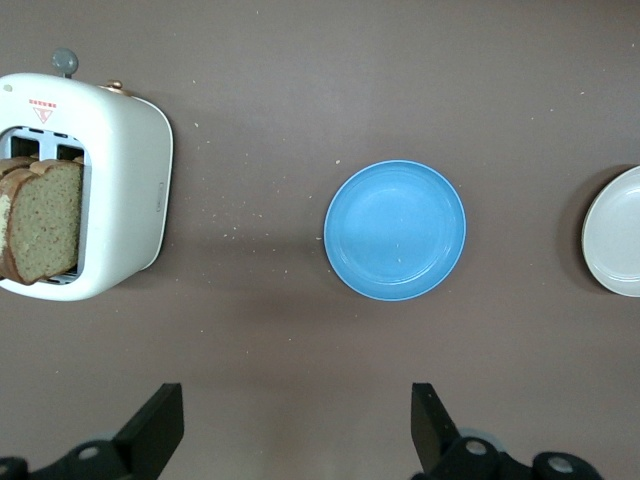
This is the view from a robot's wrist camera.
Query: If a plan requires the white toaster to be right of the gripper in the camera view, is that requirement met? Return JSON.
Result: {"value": "no"}
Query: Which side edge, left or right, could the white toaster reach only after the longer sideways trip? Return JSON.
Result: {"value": "right"}
